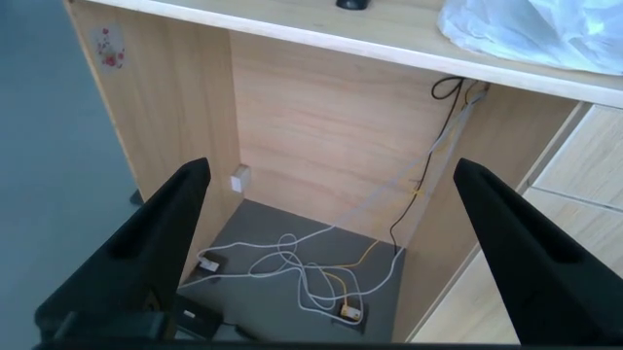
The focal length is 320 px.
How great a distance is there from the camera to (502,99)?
674 mm

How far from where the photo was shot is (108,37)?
0.639 meters

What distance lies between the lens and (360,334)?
1.098m

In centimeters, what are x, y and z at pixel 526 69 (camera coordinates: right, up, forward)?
(24.7, 12.6, 37.7)

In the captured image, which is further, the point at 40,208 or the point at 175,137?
the point at 40,208

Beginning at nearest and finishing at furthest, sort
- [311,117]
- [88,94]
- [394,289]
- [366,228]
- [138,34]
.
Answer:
[138,34], [311,117], [394,289], [366,228], [88,94]

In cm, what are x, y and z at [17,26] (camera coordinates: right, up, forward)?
(-201.9, 103.1, 221.5)

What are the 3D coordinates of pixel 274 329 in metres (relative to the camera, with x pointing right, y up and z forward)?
(-0.133, -0.512, 1.097)

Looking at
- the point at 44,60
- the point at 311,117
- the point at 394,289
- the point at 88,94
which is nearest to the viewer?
the point at 311,117

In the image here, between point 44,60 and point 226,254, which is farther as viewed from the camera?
point 44,60

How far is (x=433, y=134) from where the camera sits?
99.0 centimetres

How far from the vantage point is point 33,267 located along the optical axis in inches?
46.78

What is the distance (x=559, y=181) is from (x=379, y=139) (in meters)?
0.647

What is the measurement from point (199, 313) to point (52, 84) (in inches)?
68.22

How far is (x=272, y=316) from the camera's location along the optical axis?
1125 millimetres

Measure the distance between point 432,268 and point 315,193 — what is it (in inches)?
23.20

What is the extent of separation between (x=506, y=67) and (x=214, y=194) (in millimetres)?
1038

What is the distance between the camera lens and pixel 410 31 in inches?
17.89

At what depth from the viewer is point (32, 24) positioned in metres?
2.227

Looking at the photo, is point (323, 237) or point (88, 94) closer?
point (323, 237)

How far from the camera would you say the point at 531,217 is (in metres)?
0.095

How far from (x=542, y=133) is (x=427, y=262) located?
1.749 feet

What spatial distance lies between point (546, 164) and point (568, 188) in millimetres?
48
